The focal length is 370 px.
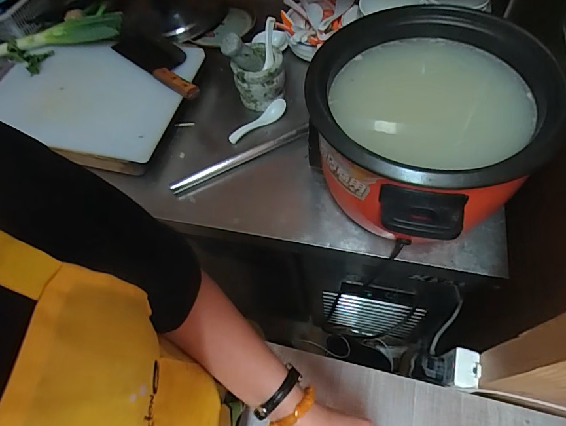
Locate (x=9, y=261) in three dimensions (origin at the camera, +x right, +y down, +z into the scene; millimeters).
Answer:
(-151, 26, 206)

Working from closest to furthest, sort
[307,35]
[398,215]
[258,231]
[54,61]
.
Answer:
1. [398,215]
2. [258,231]
3. [307,35]
4. [54,61]

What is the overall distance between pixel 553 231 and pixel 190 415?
0.650 metres

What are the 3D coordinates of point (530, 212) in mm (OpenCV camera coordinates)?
(439, -1, 660)

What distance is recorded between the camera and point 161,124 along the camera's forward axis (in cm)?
74.0

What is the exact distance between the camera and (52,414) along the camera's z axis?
21.1cm

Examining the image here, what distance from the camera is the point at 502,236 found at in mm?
618

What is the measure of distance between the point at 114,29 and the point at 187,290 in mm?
734

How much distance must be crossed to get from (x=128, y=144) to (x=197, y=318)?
0.475 metres

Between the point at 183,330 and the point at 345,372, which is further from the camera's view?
the point at 345,372

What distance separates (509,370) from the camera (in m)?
0.421

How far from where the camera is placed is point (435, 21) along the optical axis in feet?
1.839

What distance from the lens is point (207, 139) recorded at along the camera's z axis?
31.17 inches

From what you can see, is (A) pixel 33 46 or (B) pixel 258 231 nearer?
(B) pixel 258 231

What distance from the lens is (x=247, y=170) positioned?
0.744 m

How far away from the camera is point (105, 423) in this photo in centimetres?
23.4

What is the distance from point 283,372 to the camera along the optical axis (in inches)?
15.22

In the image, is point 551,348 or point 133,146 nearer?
point 551,348

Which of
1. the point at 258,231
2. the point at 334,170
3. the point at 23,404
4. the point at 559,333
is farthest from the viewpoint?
the point at 258,231

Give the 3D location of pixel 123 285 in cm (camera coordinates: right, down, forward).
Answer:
(-12.0, 5.4, 28.0)

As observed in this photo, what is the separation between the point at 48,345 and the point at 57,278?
0.125 feet

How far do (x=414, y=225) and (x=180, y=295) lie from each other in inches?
10.77
